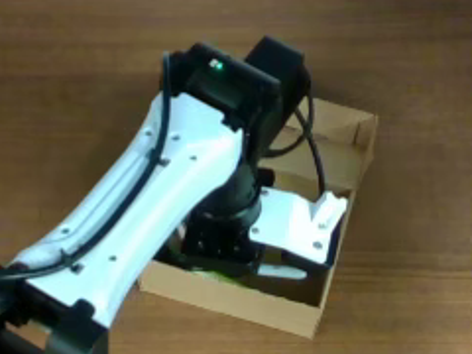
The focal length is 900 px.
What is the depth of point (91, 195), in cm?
54.5
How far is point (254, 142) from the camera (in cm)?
62.0
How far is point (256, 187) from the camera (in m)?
0.72
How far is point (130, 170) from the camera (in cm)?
55.5
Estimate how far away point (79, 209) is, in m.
0.54
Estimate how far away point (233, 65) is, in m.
0.61
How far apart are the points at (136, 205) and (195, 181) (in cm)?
5.0
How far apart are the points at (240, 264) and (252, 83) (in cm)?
18.6
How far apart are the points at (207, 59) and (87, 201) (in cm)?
13.9
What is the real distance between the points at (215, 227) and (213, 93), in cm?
16.5
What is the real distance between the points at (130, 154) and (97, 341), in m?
0.13
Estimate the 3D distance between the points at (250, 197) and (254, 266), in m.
0.06
